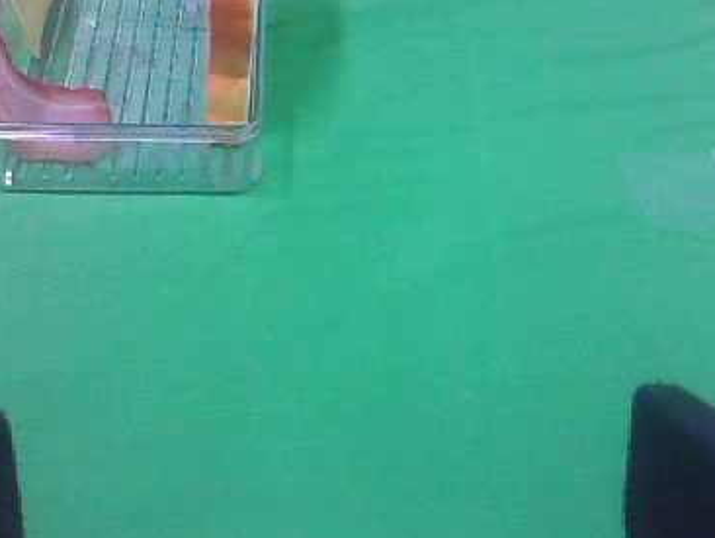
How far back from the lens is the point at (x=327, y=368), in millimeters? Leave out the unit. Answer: 401
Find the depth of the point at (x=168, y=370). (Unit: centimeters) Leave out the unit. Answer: 39.6
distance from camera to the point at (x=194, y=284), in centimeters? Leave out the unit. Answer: 42.1
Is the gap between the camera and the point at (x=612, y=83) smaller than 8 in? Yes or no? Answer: no
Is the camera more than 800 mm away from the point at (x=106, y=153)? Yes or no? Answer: no
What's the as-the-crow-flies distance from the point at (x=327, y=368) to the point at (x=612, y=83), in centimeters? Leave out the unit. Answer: 22.9
